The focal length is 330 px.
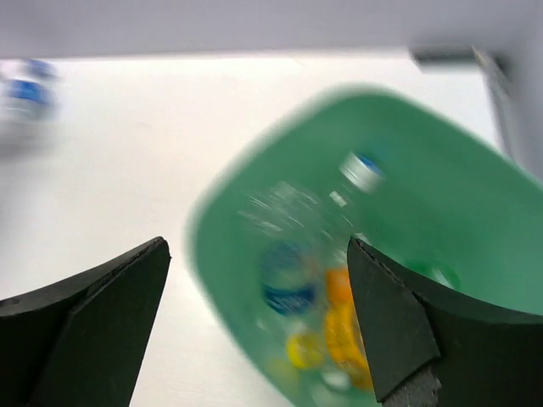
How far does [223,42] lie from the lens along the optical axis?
62.6 cm

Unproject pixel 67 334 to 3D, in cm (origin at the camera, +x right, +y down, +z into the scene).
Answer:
(-4.8, 2.9, 7.6)

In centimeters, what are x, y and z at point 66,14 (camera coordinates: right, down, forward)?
(-38.7, -36.6, 62.0)

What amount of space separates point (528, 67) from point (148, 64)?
0.721 m

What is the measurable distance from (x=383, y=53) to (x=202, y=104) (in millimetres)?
347

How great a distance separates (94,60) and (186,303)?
1.901 feet

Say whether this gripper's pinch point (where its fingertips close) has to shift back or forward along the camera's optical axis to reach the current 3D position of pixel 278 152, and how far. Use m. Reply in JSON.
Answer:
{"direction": "forward", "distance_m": 0.115}

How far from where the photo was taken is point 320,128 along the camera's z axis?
0.273m

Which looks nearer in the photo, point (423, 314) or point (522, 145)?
point (423, 314)

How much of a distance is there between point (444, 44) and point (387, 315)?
61.8 centimetres

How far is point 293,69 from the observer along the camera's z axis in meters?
0.639

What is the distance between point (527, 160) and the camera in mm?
528

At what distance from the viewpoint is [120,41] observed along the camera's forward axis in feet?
2.164

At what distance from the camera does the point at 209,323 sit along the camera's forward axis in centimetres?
46.3

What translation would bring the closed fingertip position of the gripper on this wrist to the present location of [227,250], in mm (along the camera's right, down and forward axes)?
(-27, 16, 106)

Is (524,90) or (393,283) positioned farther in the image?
(524,90)

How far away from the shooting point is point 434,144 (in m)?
0.268

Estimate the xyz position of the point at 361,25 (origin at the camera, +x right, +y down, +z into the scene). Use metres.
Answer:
(0.152, -0.308, 0.554)

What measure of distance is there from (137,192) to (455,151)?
18.97 inches

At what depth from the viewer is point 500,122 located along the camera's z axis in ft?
1.786

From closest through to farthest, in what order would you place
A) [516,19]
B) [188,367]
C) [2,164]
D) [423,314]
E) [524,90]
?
[423,314], [188,367], [516,19], [524,90], [2,164]

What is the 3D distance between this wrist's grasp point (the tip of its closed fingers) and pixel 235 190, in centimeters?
10.7

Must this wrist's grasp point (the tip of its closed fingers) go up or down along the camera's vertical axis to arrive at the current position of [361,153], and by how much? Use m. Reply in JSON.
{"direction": "up", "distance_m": 0.066}

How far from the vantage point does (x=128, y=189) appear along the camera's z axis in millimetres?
570

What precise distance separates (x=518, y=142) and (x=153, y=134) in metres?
0.629

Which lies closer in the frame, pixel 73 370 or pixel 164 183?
pixel 73 370

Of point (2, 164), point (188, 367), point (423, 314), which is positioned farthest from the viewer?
point (2, 164)
